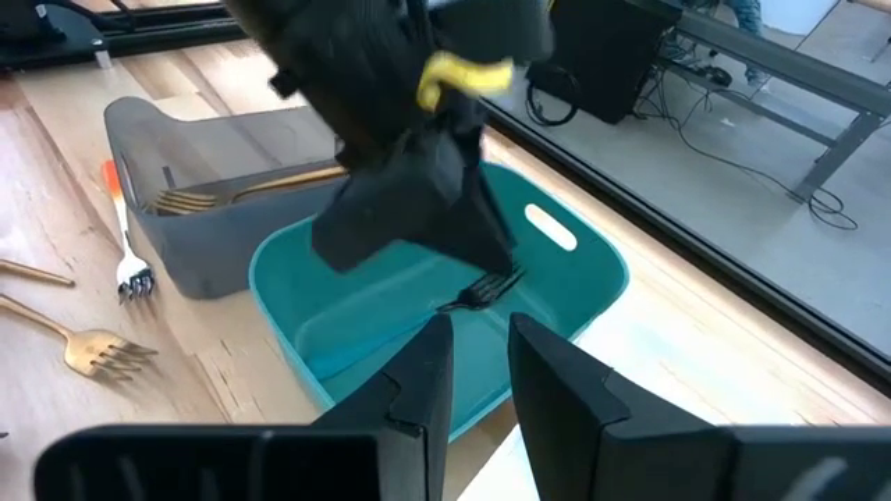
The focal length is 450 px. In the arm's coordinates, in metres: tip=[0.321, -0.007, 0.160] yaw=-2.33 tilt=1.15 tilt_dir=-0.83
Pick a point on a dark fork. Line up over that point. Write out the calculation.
Dark fork: at (479, 290)
Going straight down, the gripper lands: below the image
Gap right in the image ≈ 0.044 m
Gap up in the image ≈ 0.163 m
Image right, in the arm's axes = (cos(yaw), sin(yaw)) = (cos(-2.33), sin(-2.33)) = (-0.688, -0.725)
Image up, in the arm's axes = (-sin(yaw), cos(yaw)) = (0.725, -0.688)
Move = gap right × image right + gap up × image up = 0.044 × (-0.688, -0.725) + 0.163 × (0.725, -0.688) = (0.088, -0.144) m
Target = tip + move = (0.321, -0.007) + (0.088, -0.144) = (0.409, -0.151) m
Distance to move = √(0.088² + (-0.144)²) = 0.169 m
Already lined up (within 0.02 m)? 0.169 ≥ 0.02, so no
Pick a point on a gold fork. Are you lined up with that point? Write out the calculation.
Gold fork: at (187, 202)
Going straight down, the gripper lands: below the image
Gap right in the image ≈ -0.192 m
Gap up in the image ≈ 0.217 m
Image right, in the arm's axes = (cos(yaw), sin(yaw)) = (cos(-2.33), sin(-2.33)) = (-0.688, -0.725)
Image up, in the arm's axes = (-sin(yaw), cos(yaw)) = (0.725, -0.688)
Move = gap right × image right + gap up × image up = -0.192 × (-0.688, -0.725) + 0.217 × (0.725, -0.688) = (0.289, -0.010) m
Target = tip + move = (0.321, -0.007) + (0.289, -0.010) = (0.610, -0.017) m
Distance to move = √(0.289² + (-0.010)²) = 0.289 m
Lined up (within 0.02 m)? 0.289 ≥ 0.02, so no
